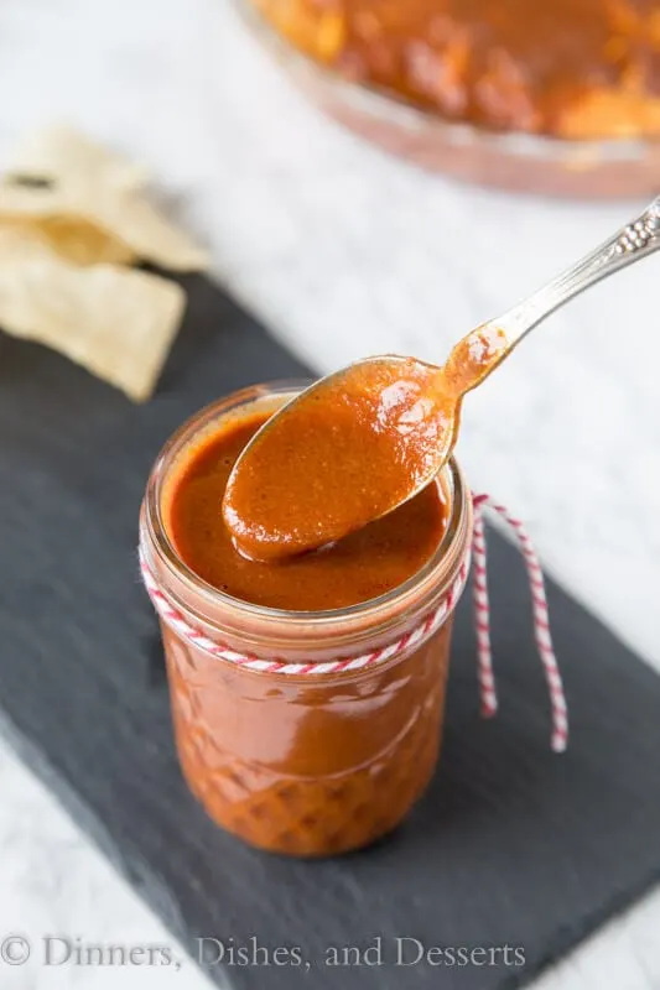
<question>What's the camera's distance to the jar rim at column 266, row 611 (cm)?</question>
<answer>45.3</answer>
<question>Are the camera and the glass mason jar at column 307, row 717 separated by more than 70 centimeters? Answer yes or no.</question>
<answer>no</answer>
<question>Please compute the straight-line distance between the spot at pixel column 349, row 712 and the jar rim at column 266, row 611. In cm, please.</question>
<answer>4.1</answer>
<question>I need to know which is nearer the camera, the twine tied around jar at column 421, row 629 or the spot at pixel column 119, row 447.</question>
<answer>twine tied around jar at column 421, row 629</answer>
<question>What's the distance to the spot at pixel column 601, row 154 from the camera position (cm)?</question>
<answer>65.2</answer>
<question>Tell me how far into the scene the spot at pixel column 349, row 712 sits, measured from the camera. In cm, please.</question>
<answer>48.1</answer>
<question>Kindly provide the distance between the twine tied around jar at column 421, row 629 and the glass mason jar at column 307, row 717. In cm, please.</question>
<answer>3.2</answer>
